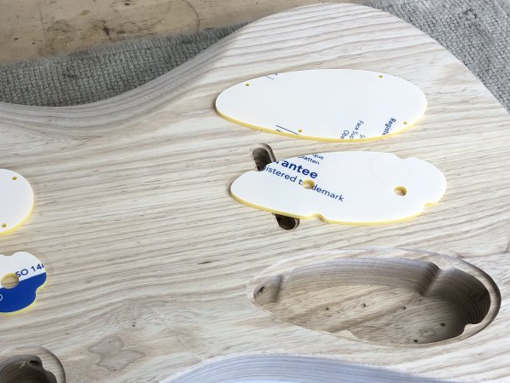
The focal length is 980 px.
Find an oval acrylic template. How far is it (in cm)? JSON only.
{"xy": [325, 105], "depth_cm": 60.8}
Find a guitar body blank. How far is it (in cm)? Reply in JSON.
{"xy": [209, 250], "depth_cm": 55.5}
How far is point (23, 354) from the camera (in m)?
0.52
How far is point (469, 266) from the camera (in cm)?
55.7
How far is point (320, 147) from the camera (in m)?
0.60
